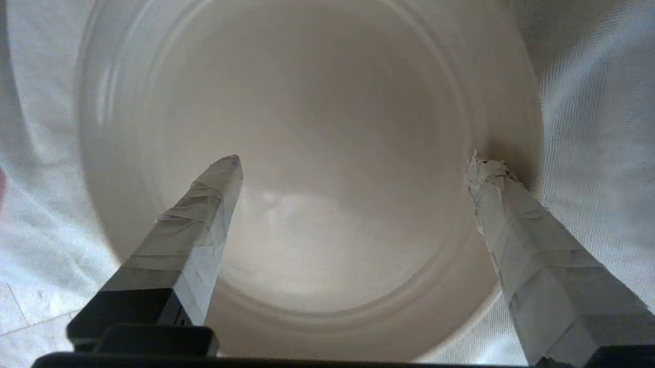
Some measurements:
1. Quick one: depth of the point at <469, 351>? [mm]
177 millimeters
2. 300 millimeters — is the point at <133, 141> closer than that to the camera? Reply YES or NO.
YES
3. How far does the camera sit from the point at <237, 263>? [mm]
172 millimeters
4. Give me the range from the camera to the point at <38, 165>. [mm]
173 millimeters
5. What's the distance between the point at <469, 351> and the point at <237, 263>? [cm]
13.2 centimeters
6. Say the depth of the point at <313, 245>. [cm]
15.9 centimeters
